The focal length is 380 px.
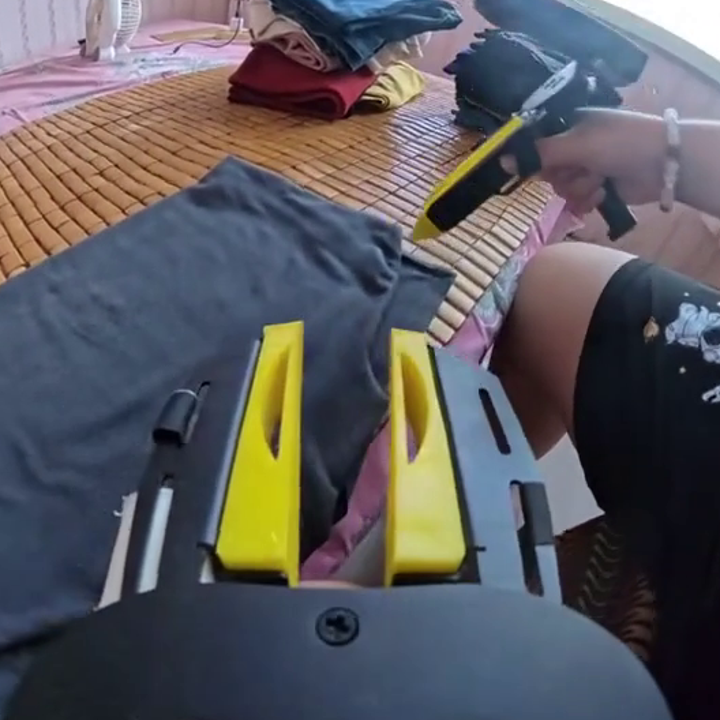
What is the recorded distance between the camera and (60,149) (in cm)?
46.1

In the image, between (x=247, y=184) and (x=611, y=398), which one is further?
(x=247, y=184)

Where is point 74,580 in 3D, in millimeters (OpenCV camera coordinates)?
(-171, 138, 174)

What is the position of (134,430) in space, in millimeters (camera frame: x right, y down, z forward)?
(-157, 52, 240)

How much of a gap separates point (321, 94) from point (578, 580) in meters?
0.812

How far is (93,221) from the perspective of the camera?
0.370 metres

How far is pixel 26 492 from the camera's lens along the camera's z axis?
192mm

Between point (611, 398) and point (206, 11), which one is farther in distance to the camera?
point (206, 11)

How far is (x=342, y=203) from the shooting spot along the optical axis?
453 mm

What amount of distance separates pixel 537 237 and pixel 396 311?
336mm

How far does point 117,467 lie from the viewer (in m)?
0.222

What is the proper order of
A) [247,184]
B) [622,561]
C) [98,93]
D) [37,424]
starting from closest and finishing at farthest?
[37,424], [622,561], [247,184], [98,93]

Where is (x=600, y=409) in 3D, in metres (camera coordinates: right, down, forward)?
(0.232, 0.052, 0.330)

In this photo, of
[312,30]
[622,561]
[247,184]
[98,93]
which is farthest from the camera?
[98,93]

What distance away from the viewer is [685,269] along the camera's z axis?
54.54 inches

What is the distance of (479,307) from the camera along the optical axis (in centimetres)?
39.4

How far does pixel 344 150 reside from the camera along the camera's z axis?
0.548 m

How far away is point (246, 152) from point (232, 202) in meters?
0.170

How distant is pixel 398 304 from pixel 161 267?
0.760ft

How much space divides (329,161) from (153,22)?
1945mm

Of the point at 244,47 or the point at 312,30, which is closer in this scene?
the point at 312,30

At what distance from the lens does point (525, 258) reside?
497 mm

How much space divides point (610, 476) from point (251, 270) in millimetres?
400
